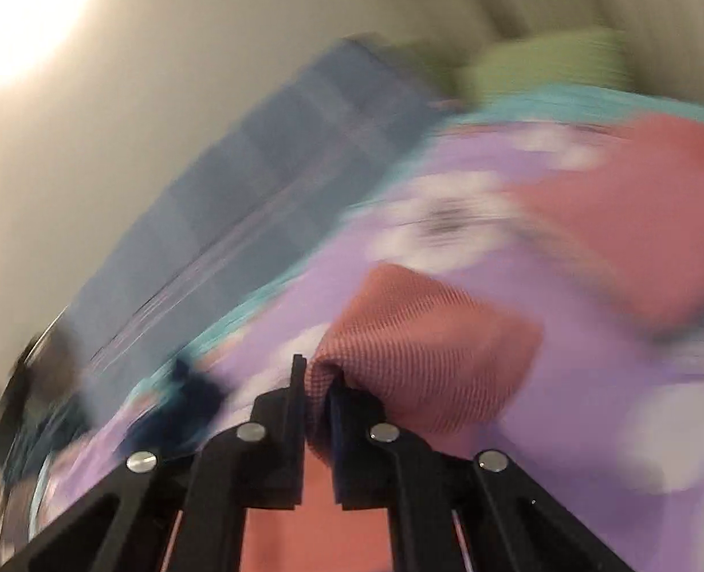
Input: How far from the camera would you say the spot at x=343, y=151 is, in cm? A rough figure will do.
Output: Roughly 94 cm
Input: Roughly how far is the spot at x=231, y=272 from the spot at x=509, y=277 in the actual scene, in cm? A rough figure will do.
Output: Roughly 76 cm
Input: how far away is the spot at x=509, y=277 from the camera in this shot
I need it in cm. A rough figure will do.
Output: Roughly 33 cm
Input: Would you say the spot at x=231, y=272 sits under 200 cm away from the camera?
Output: Yes
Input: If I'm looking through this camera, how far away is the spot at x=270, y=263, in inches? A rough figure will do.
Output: Roughly 36 in
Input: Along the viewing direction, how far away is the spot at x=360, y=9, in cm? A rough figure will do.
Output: Roughly 109 cm
